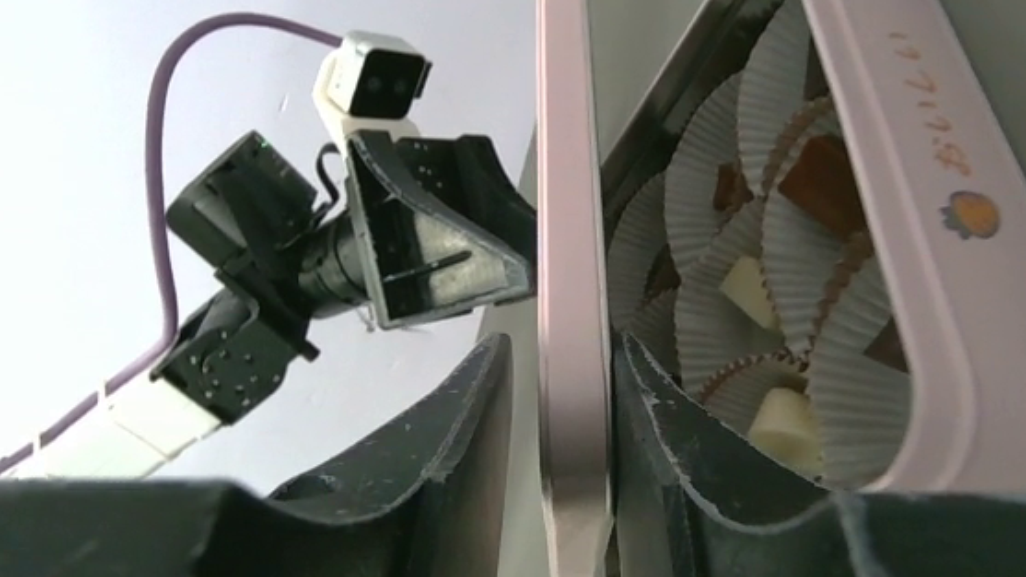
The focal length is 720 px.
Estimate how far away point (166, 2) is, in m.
0.69
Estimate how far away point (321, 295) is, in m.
0.42
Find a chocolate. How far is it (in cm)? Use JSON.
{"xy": [822, 176], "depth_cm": 21.9}
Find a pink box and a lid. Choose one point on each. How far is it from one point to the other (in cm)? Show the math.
Pink box: at (947, 222), depth ≈ 16.3 cm
Lid: at (564, 166), depth ≈ 14.9 cm
Offset in the image plane ≈ 8.7 cm
Depth offset = 16.3 − 14.9 = 1.4 cm
Total distance = √(offset in the image plane² + depth offset²) = √(8.7² + 1.4²) = 8.8 cm
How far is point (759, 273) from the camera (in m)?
0.25
